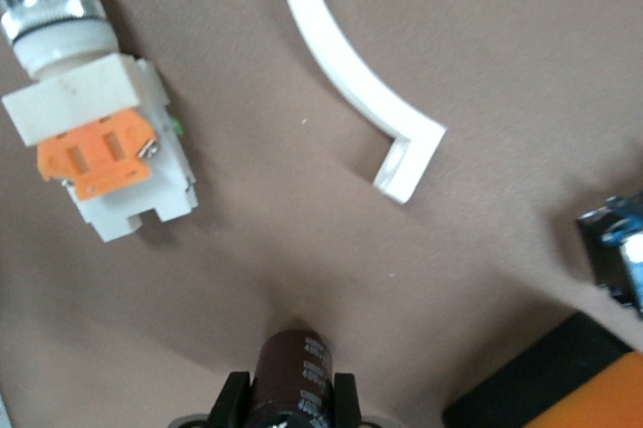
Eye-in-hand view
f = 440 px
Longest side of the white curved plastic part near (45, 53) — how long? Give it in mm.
27 mm
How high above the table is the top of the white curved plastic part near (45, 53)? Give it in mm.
27 mm
